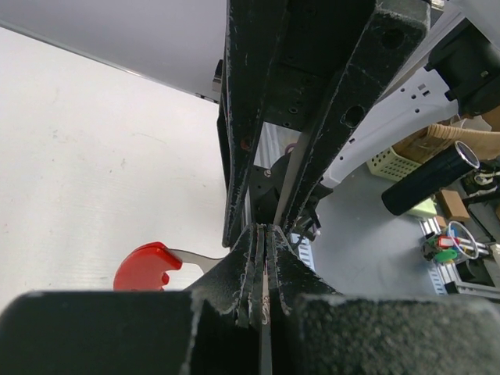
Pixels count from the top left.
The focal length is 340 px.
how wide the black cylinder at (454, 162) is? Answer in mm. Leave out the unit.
66
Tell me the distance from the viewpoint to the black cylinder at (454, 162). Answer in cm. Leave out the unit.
69.3
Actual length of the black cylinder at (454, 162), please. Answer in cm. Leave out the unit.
21.8
